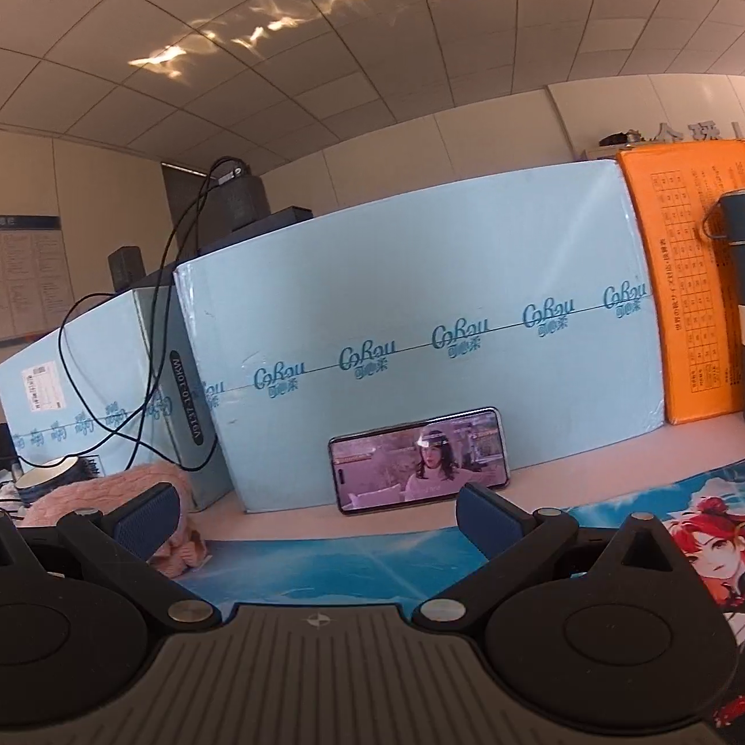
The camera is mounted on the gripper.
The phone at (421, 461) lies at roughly 38.4 centimetres from the camera.
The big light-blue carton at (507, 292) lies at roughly 35.8 centimetres from the camera.
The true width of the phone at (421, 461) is 7.5 centimetres.
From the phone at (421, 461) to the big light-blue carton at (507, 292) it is 17.5 centimetres.
